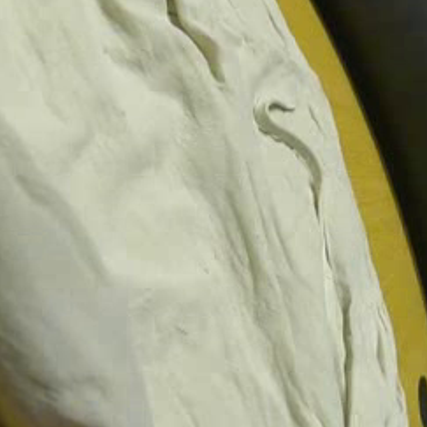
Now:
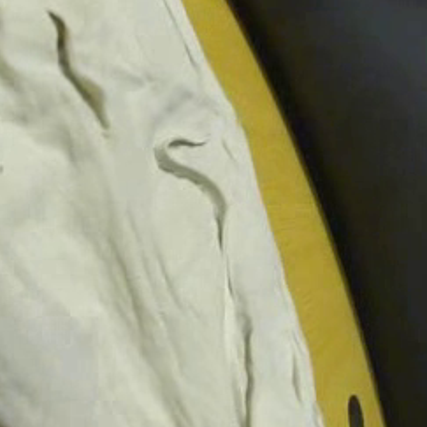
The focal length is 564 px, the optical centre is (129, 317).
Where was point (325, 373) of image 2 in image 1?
[403, 351]
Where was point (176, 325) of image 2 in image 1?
[292, 294]
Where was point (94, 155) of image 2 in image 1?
[211, 106]
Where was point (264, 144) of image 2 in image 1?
[343, 119]
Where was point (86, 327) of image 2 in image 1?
[213, 290]
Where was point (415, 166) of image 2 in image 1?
out of view
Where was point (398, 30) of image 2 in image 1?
out of view
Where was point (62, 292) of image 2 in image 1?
[189, 252]
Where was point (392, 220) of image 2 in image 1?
out of view
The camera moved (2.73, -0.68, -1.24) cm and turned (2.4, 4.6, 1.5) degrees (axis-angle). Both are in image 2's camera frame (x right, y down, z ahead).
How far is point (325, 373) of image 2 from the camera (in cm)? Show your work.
Match in image 1: (403, 351)
Lens distortion: too large to triangulate
Depth ≈ 48.0 cm
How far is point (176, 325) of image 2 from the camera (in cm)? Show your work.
Match in image 1: (292, 294)
Lens distortion: too large to triangulate
Depth ≈ 23.5 cm
